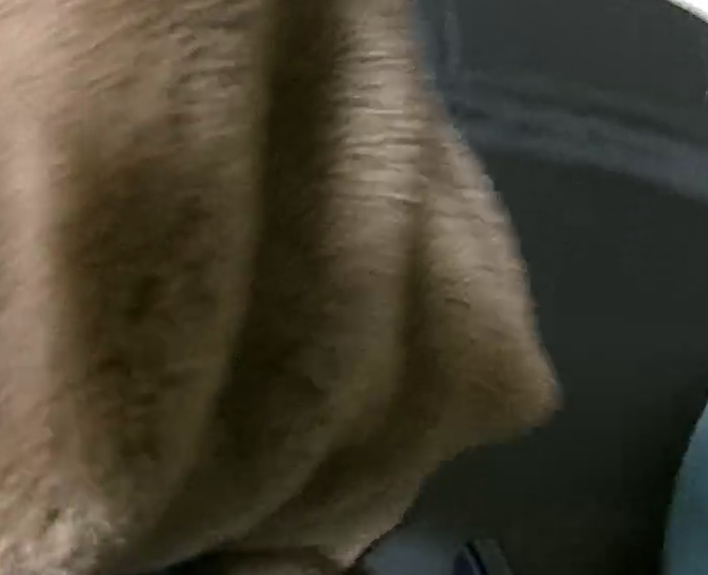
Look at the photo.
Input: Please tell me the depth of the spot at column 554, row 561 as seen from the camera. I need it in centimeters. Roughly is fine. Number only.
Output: 15
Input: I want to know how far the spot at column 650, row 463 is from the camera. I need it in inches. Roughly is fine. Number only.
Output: 7
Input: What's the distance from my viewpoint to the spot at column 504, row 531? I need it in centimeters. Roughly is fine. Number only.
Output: 16
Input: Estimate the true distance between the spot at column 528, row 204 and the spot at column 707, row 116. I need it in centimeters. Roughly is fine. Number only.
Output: 13
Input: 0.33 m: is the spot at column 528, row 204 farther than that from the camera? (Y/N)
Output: N
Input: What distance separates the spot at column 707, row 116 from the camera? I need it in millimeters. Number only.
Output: 263
